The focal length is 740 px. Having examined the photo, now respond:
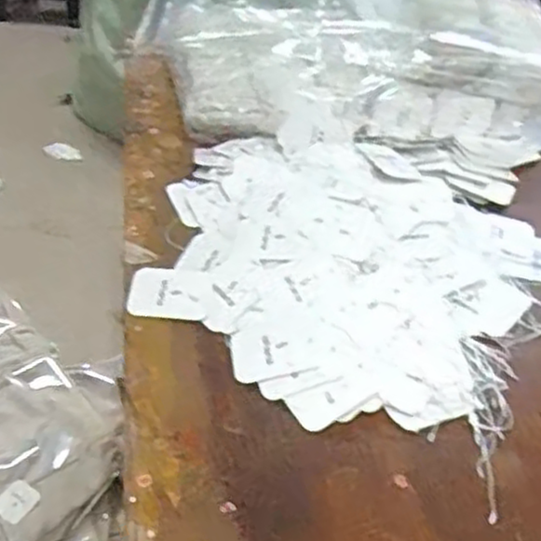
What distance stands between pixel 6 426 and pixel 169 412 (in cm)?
75.2

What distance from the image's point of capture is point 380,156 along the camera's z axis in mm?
762

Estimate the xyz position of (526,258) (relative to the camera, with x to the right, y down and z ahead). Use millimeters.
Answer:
(245, -10, 742)

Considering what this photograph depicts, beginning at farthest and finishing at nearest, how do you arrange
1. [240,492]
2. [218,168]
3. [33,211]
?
[33,211]
[218,168]
[240,492]

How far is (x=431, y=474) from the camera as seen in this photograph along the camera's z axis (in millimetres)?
543

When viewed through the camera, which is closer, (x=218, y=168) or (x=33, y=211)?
(x=218, y=168)

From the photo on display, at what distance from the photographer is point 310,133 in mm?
792

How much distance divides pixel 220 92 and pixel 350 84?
0.147 m

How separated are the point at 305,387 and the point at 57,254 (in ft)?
4.291

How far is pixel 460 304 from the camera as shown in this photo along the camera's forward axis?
654 millimetres

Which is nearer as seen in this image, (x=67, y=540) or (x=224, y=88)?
(x=224, y=88)

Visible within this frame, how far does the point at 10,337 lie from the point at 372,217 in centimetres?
99.5

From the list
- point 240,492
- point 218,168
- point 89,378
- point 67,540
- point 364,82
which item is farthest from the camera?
point 89,378

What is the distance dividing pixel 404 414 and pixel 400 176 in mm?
273

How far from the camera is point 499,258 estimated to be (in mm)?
724

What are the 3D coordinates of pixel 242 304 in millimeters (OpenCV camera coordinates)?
(-24, 29, 619)

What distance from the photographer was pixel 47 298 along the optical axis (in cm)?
179.0

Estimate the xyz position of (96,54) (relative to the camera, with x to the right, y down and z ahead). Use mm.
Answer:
(-465, -573, 1970)

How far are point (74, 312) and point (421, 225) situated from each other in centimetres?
128.8

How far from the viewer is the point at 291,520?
493mm

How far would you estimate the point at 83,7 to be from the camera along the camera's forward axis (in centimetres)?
206.2

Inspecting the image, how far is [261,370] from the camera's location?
57.7 cm

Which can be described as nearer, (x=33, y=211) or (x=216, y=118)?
(x=216, y=118)
